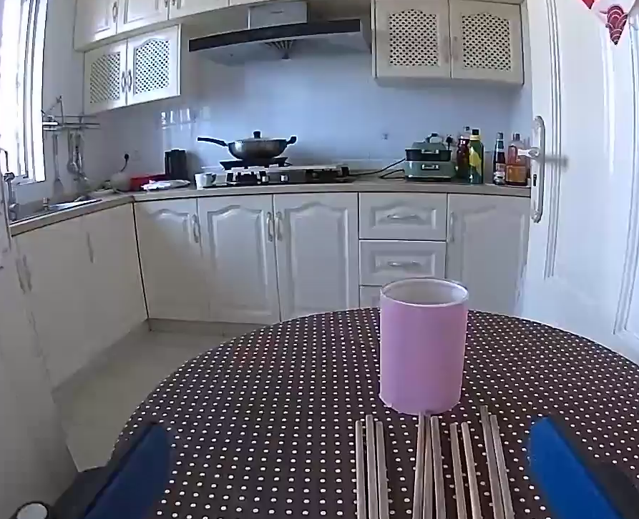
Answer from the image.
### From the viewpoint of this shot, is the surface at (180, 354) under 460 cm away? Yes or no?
yes

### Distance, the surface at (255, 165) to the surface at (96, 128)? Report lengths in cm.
119.5 cm

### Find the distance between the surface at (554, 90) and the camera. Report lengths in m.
0.796 m

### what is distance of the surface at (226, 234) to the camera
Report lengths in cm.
211.6 cm

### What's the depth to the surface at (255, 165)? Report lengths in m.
2.287 m

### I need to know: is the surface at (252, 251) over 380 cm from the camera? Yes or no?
no

